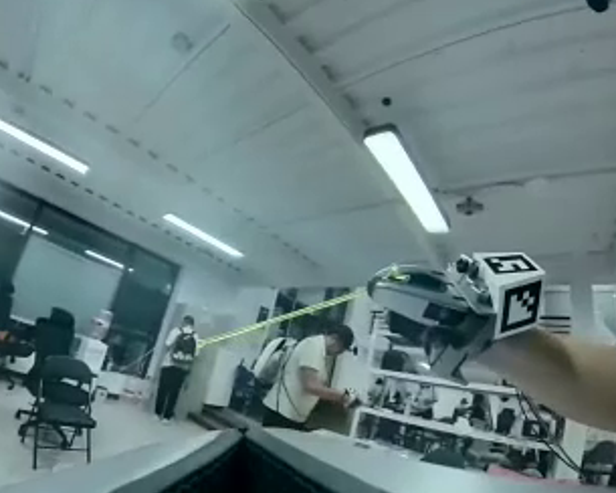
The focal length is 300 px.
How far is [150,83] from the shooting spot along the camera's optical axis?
2.030 metres

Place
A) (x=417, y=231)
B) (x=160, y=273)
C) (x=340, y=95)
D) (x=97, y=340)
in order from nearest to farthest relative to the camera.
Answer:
(x=340, y=95) → (x=417, y=231) → (x=97, y=340) → (x=160, y=273)

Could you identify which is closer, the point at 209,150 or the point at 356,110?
the point at 356,110

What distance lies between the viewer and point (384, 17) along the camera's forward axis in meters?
1.458

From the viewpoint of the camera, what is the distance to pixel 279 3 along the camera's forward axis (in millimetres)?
1456

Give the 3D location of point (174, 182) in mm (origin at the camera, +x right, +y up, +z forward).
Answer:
(-1425, 730, 3093)

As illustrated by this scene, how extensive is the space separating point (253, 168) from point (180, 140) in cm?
74.5

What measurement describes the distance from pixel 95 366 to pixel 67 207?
2463mm

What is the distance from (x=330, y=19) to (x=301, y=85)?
1.335ft

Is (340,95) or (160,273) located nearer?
(340,95)

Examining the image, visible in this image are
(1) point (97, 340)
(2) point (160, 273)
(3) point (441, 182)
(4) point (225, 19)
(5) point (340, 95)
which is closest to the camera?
(4) point (225, 19)

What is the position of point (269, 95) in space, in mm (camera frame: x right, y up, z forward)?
(-237, 1073, 2072)

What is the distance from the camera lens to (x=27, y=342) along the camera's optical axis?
2703 mm

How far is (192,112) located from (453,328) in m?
2.528

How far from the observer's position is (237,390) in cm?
506.0

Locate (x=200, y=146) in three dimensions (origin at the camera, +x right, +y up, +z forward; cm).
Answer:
(-97.0, 96.6, 269.6)

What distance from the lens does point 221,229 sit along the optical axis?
13.052ft

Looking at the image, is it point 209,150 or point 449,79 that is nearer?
point 449,79

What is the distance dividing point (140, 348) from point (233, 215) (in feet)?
9.092

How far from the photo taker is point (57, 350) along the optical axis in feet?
6.749

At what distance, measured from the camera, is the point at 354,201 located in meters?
3.091

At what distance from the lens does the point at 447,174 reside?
8.103 feet

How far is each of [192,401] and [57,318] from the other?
2.960m
